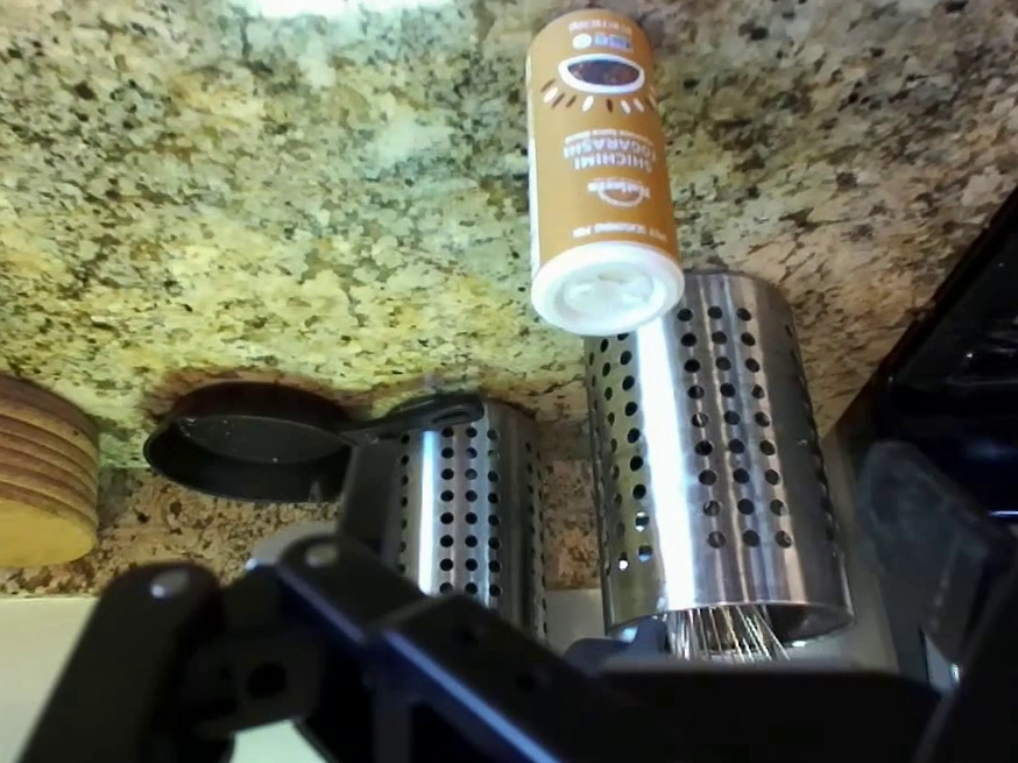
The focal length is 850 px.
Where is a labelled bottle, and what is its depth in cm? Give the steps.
Position in the image: (603, 156)
Opposite edges: (529, 174), (667, 170)
Apparent span = √((667 - 529)² + (174 - 170)²) = 138 px
Actual span ≈ 4.6 cm
Depth = focal length · actual span / apparent span = 850 · 4.6 / 138 = 28.3 cm
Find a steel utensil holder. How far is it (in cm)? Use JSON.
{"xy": [713, 445], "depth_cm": 41.0}
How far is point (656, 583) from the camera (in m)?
0.40
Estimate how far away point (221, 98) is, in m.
0.35
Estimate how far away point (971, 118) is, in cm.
36.3
